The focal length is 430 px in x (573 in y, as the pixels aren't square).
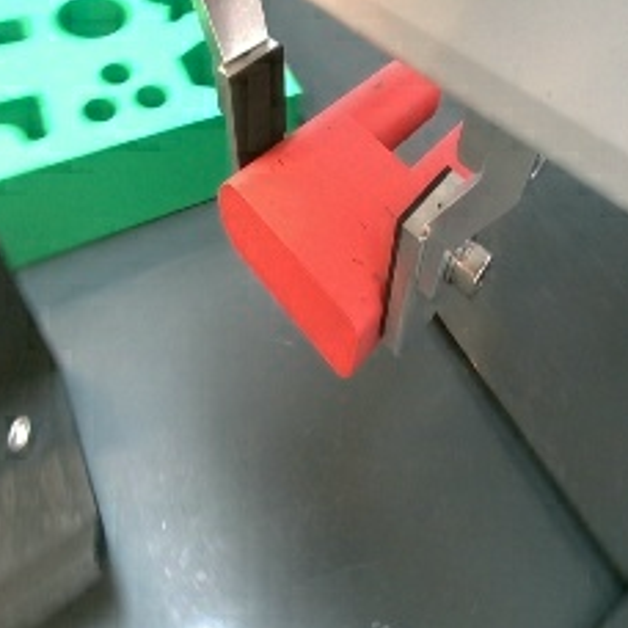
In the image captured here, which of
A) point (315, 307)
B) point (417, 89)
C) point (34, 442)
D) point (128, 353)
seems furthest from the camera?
point (128, 353)

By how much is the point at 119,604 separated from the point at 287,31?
0.34m

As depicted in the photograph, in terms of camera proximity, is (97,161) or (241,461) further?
(97,161)

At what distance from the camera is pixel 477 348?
25.2 centimetres

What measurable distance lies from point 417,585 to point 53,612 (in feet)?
0.53

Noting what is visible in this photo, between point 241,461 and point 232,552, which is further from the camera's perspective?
point 241,461

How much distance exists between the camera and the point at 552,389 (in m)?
0.23

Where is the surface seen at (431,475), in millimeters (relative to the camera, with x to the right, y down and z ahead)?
(62, 64, 227)

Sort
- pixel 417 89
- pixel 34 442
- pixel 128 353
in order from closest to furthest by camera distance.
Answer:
pixel 417 89, pixel 34 442, pixel 128 353

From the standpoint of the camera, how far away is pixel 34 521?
18.8 cm

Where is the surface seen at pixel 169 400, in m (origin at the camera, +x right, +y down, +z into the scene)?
(-0.078, 0.035, 0.231)

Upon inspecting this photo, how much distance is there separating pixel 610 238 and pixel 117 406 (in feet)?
0.86

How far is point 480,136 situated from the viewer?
0.329 feet

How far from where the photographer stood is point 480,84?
0.228 ft

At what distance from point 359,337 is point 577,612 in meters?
0.17

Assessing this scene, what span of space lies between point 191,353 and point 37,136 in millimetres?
154

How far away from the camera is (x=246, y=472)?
8.55 inches

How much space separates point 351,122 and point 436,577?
16.0 centimetres

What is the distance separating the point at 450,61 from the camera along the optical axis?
72mm

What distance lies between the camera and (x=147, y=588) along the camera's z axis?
0.19 m

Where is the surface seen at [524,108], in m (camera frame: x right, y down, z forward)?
(0.032, -0.023, 0.066)

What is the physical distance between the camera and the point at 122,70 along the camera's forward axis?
0.29m

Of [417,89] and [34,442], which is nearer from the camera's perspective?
[417,89]
